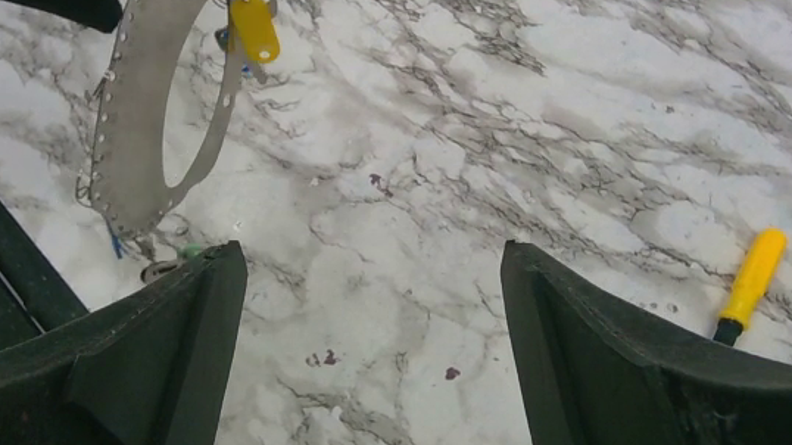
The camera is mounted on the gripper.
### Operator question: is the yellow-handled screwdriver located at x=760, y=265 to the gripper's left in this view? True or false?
False.

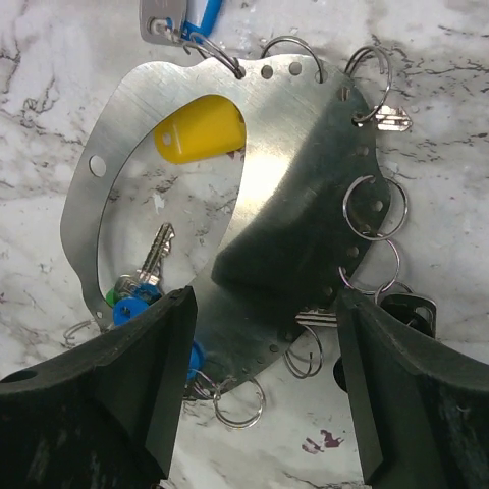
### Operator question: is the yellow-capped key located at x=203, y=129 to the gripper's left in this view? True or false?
True.

